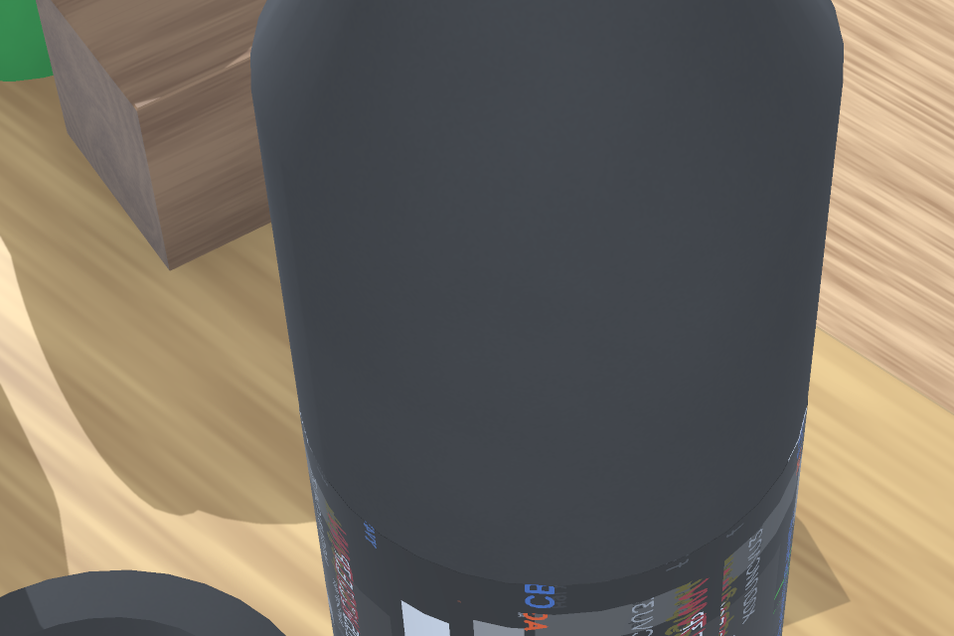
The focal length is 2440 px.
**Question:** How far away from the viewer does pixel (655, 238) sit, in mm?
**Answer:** It's 335 millimetres away.

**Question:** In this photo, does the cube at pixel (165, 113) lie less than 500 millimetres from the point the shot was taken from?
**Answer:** No.

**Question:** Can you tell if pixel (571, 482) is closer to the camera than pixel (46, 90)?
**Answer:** Yes.

